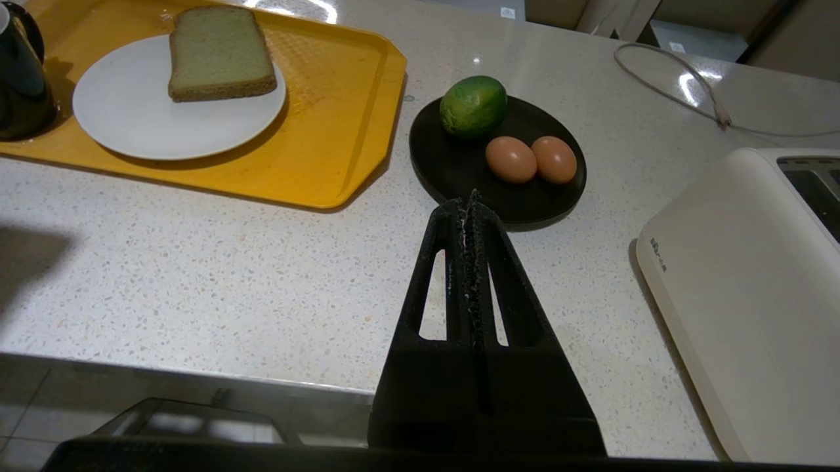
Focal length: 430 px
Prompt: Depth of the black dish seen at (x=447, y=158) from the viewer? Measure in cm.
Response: 47.0 cm

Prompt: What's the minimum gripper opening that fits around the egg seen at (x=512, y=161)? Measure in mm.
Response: 58 mm

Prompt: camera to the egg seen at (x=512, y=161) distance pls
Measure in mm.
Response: 439 mm

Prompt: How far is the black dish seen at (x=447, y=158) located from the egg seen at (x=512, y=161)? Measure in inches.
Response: 2.8 in

